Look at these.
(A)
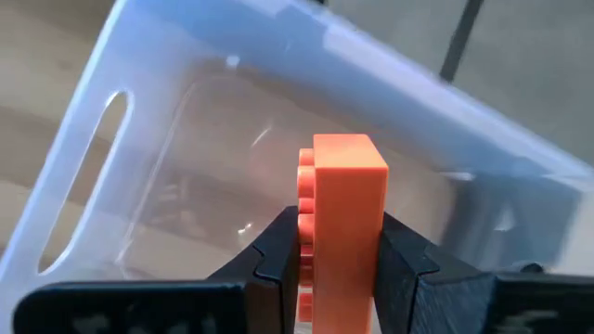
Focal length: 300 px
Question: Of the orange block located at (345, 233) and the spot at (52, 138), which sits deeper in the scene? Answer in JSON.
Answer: {"answer": "spot at (52, 138)"}

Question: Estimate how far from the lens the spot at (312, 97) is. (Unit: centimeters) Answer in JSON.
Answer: {"answer_cm": 16.2}

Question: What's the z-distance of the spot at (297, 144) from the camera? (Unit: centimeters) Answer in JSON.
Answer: {"answer_cm": 16.6}

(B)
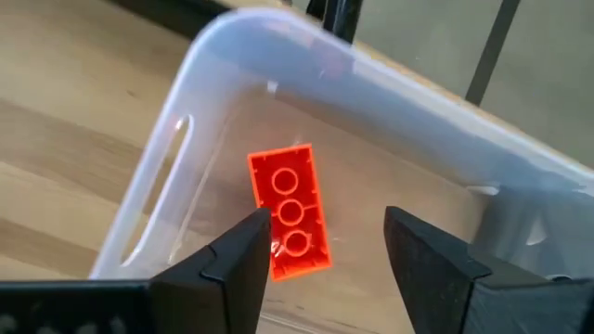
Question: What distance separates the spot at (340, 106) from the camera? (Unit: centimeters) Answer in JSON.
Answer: {"answer_cm": 17.0}

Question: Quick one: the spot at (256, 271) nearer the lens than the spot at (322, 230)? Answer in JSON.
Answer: {"answer": true}

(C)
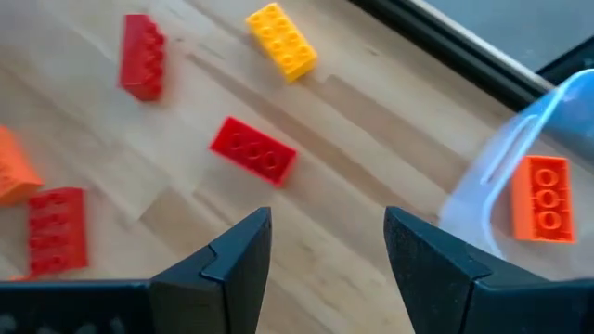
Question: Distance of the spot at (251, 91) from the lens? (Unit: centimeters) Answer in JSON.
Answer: {"answer_cm": 27.2}

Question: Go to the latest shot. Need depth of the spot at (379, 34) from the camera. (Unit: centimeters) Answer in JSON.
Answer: {"answer_cm": 28.3}

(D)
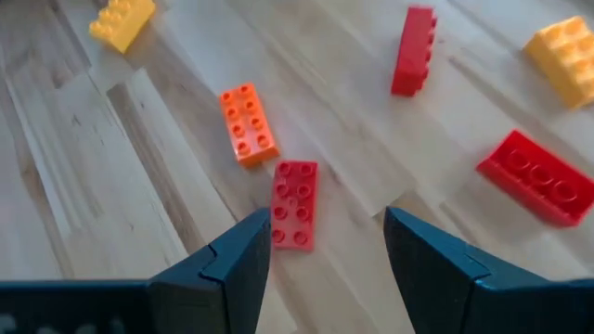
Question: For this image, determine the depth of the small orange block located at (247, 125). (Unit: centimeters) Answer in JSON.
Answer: {"answer_cm": 24.0}

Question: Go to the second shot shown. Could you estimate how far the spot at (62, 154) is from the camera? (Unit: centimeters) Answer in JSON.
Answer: {"answer_cm": 15.7}

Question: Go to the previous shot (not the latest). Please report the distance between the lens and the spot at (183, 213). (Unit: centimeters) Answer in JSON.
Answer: {"answer_cm": 25.2}

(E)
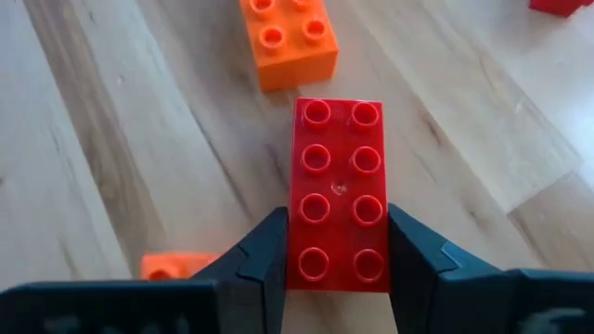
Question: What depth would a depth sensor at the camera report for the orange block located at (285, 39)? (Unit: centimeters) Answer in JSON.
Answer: {"answer_cm": 10.9}

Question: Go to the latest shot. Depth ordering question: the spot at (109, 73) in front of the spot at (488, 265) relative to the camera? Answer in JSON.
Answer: {"answer": false}

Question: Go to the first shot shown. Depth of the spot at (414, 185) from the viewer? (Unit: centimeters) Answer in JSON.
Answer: {"answer_cm": 18.8}

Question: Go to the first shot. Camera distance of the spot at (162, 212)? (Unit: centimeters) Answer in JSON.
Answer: {"answer_cm": 15.4}

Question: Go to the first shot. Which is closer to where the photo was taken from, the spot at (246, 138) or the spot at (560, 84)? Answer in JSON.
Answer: {"answer": "spot at (246, 138)"}

